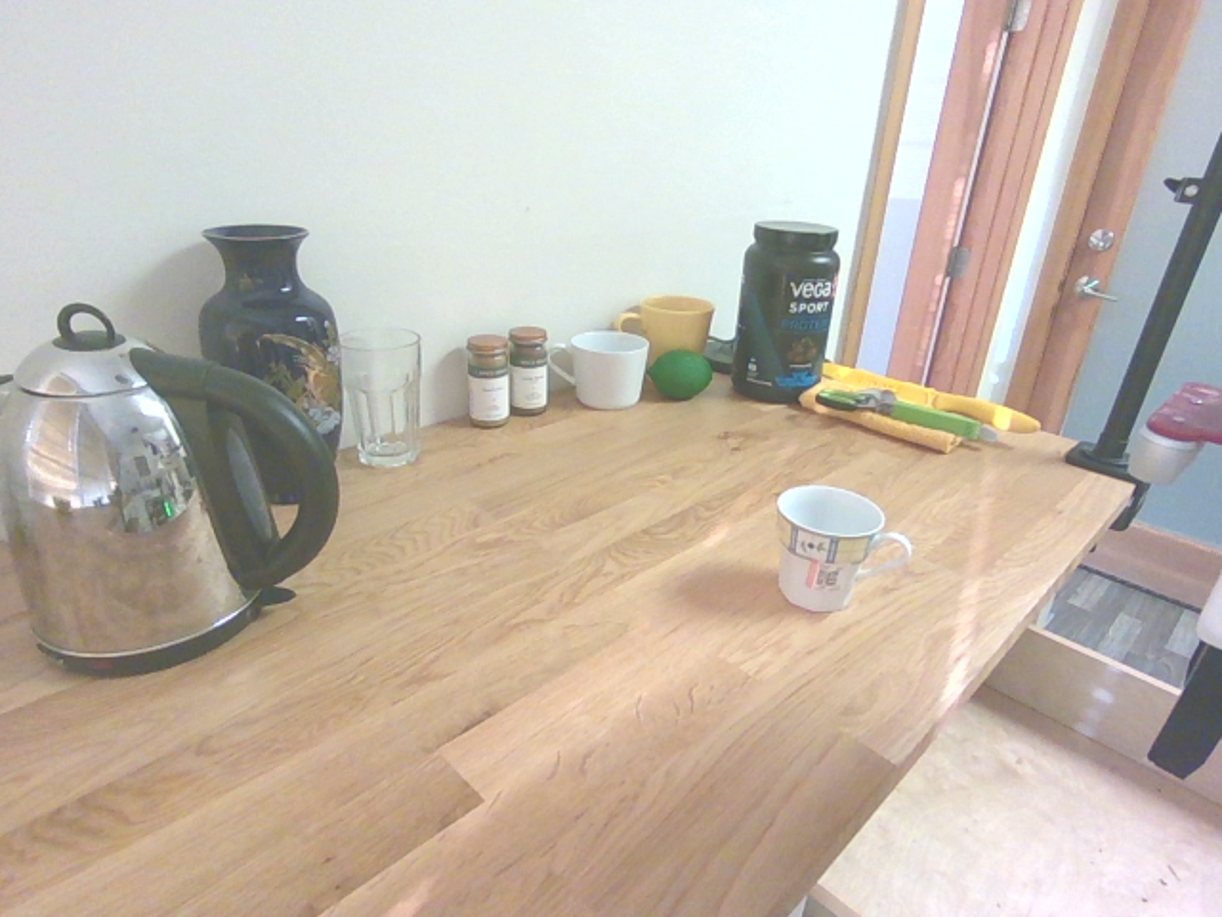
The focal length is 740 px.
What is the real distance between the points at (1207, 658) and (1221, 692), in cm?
1.9
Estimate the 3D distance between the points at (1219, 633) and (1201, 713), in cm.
8.2
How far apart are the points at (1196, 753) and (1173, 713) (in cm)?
2.3
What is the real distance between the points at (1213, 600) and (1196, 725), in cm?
10.0
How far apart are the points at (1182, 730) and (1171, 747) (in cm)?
1.4
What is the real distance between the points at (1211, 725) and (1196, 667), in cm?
3.3
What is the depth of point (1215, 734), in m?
0.360
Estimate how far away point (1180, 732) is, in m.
0.372
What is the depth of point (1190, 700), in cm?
36.2
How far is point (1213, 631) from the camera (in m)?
0.309
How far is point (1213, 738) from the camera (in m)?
0.362
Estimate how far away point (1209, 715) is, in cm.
35.8
